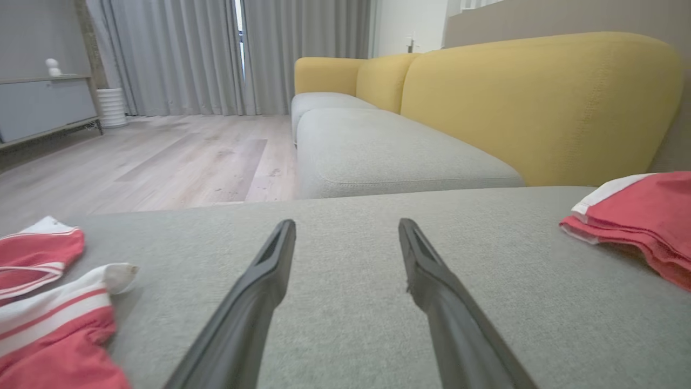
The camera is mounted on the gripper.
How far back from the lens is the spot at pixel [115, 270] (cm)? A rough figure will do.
Around 20cm.
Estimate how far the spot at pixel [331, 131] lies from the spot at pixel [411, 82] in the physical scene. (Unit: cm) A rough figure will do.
~83cm
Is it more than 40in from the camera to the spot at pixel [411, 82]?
yes
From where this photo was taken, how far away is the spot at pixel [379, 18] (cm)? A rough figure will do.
284cm, roughly.
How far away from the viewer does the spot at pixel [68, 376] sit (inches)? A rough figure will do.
I'd estimate 5in.
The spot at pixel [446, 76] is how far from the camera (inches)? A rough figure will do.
Roughly 44in.
